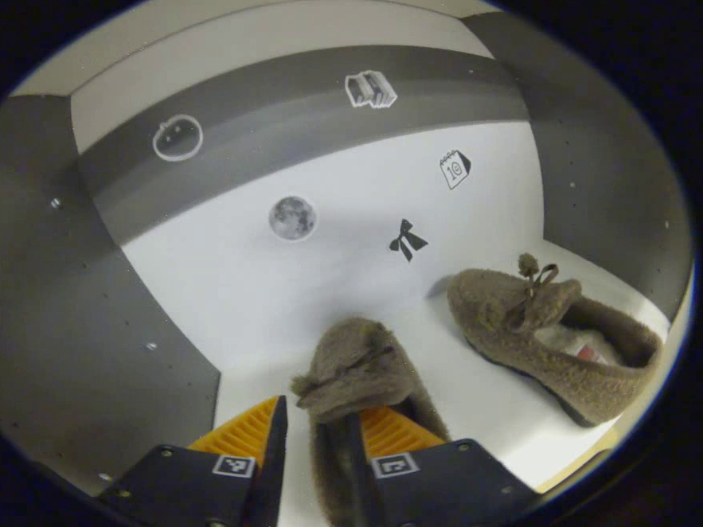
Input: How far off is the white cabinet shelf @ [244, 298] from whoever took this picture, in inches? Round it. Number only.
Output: 9
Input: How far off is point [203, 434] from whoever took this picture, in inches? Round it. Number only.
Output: 6
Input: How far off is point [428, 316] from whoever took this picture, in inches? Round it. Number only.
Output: 11
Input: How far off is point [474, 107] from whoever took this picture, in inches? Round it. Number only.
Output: 8
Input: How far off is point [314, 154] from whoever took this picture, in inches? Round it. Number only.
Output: 8
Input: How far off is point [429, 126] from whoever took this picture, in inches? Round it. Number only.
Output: 8
